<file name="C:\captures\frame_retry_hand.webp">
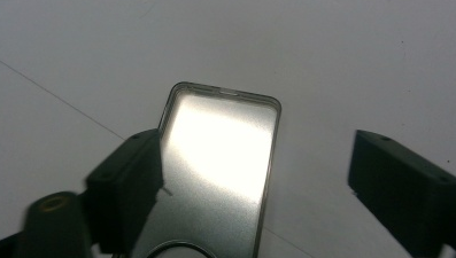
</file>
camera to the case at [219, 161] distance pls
16.8 centimetres

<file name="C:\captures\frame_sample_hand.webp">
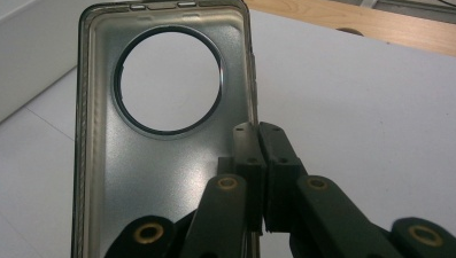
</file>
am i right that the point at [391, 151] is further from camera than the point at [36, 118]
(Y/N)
N

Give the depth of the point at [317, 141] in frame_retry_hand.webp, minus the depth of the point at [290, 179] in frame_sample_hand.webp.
9.3 centimetres

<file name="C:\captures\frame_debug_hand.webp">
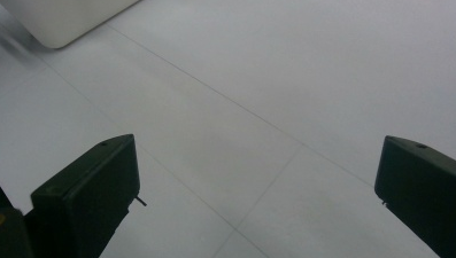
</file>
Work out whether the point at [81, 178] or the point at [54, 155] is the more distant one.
The point at [54, 155]

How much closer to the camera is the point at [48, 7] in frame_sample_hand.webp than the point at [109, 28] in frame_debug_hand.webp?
4.9 centimetres

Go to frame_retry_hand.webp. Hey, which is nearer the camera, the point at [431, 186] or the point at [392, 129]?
The point at [431, 186]

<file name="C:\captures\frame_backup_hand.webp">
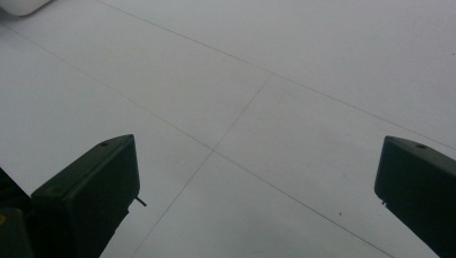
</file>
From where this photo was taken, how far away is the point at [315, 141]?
19.3 centimetres

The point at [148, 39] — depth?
27.7 centimetres

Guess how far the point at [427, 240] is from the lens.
7.4 centimetres

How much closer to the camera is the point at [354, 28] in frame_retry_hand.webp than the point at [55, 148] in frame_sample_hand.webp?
8.2 centimetres

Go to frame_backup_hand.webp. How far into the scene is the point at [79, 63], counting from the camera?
27.1 centimetres

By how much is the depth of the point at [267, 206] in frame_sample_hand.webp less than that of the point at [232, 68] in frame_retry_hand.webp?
11.5 centimetres

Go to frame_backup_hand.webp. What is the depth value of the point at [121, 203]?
8.0 centimetres

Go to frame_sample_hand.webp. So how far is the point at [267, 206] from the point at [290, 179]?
1.1 centimetres

